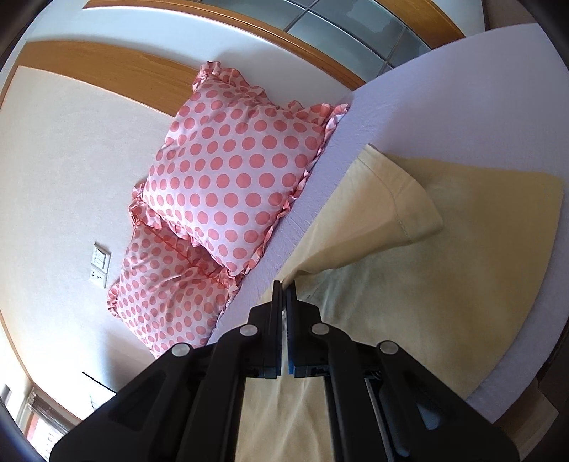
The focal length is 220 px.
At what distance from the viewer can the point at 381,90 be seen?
0.902ft

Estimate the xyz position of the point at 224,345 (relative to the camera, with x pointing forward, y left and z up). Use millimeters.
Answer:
(66, 20, -40)

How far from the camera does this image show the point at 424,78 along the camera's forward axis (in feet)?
0.566

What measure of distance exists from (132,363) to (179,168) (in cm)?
97.3

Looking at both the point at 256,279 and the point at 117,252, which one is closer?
the point at 256,279

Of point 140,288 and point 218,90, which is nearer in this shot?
point 218,90

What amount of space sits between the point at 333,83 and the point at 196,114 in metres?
0.418

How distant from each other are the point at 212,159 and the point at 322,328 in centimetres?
41.0

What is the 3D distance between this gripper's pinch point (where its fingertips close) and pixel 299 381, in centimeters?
8.4

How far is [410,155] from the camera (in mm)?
157

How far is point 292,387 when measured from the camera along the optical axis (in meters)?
0.145

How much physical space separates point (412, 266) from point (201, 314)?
0.511m

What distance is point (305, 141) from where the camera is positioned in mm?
395

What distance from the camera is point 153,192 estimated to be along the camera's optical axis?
1.536ft

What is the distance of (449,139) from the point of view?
0.389ft

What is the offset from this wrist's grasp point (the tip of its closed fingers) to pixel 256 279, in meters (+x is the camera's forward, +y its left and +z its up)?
(0.257, 0.050, -0.050)

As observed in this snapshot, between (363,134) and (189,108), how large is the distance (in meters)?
0.391

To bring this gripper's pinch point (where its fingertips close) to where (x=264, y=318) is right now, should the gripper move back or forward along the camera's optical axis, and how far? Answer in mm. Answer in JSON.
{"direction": "back", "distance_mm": 43}

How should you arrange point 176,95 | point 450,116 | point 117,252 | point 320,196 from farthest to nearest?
1. point 117,252
2. point 176,95
3. point 320,196
4. point 450,116

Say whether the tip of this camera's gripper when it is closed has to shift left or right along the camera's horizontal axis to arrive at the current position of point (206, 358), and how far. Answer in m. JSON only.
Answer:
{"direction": "left", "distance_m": 0.029}

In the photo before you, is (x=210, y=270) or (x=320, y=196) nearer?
(x=320, y=196)

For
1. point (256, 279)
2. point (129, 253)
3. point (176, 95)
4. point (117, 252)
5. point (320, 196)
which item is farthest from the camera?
point (117, 252)

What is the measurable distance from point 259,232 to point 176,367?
378 millimetres

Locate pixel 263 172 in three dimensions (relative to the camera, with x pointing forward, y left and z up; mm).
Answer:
(391, 37, 107)

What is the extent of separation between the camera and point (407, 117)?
0.181 metres

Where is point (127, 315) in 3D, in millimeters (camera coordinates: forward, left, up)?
(573, 540, -291)

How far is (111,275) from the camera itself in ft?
1.990
